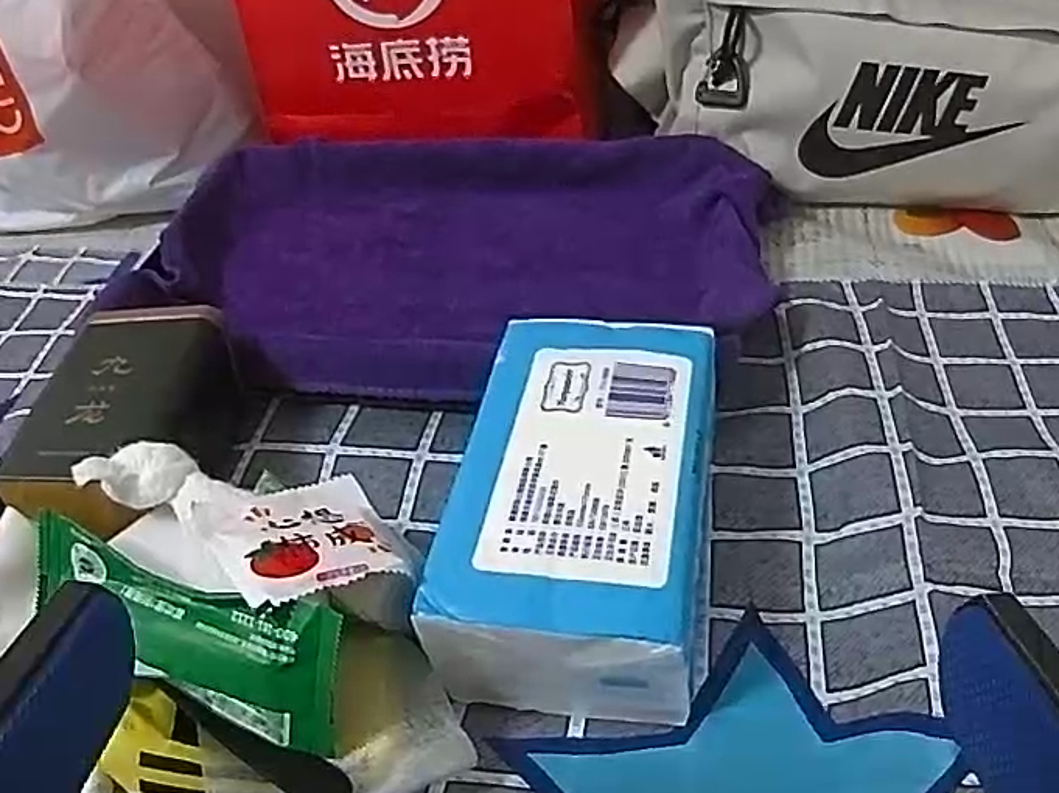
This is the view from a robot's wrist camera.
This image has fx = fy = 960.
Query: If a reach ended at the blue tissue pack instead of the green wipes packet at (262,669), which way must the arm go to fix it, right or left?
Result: Left.
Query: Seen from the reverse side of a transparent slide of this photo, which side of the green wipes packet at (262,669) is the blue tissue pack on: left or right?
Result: Left.
